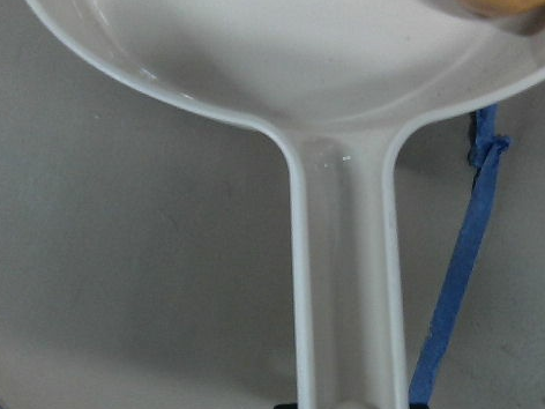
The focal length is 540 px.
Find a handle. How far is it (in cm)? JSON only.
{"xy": [350, 357], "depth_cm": 15.2}
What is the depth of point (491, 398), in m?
0.233
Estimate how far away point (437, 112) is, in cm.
17.0
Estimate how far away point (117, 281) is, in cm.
22.8
